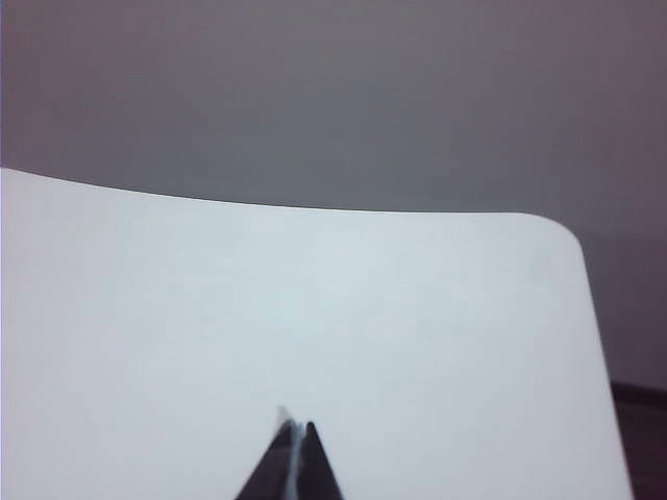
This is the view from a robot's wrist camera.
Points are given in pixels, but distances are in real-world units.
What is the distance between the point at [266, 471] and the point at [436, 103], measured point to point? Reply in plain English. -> Straight-line distance, the point at [266, 471] to the point at [436, 103]: 60.3 cm.
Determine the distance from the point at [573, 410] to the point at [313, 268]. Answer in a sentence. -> The point at [573, 410] and the point at [313, 268] are 23.2 cm apart.
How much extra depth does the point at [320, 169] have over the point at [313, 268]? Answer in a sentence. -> The range offset of the point at [320, 169] beyond the point at [313, 268] is 30.7 cm.
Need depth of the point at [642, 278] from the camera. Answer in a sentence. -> The estimated depth of the point at [642, 278] from the camera is 71.3 cm.
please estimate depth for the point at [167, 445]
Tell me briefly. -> The point at [167, 445] is at a depth of 30.4 cm.
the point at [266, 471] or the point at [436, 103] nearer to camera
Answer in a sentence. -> Measured from the camera, the closer of the point at [266, 471] and the point at [436, 103] is the point at [266, 471].
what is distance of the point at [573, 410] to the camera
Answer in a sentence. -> From the viewpoint of this photo, the point at [573, 410] is 30.9 cm away.
